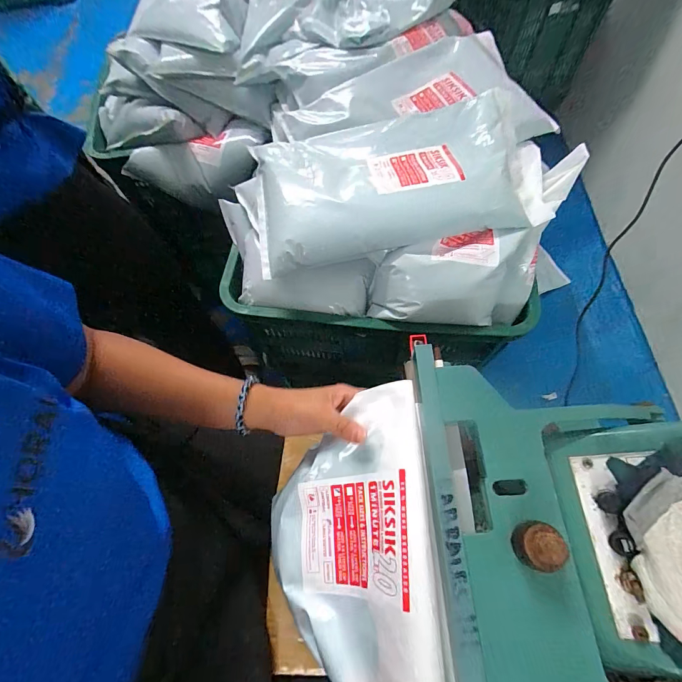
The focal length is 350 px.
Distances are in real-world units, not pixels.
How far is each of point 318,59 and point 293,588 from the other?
29.92 inches

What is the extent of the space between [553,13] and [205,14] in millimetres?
986

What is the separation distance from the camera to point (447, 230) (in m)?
0.52

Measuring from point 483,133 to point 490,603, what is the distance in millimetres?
593

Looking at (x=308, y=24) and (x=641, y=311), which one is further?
(x=641, y=311)

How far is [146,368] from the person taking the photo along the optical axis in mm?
346

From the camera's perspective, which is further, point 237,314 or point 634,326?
point 634,326

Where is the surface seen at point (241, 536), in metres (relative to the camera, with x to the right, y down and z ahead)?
(-0.124, 0.242, 0.436)

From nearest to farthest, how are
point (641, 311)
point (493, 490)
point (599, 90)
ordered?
point (493, 490) < point (641, 311) < point (599, 90)

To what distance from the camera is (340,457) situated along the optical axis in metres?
0.34

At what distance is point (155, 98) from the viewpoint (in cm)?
70.0

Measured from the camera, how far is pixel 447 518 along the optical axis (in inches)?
11.57

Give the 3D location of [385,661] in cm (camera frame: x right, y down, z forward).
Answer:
(3.2, 23.1, 25.3)

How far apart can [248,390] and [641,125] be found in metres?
1.56

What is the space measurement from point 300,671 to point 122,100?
102.8cm

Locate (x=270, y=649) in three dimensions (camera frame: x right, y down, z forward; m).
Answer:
(-0.080, 0.349, 0.397)

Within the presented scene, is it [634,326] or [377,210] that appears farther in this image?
[634,326]

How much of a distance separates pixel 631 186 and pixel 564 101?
0.40 meters

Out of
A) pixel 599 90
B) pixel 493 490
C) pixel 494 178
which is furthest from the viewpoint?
pixel 599 90

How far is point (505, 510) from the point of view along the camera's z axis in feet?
0.97

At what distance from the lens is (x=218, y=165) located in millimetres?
703

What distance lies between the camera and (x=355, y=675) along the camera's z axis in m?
0.27

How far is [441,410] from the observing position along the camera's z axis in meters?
0.33
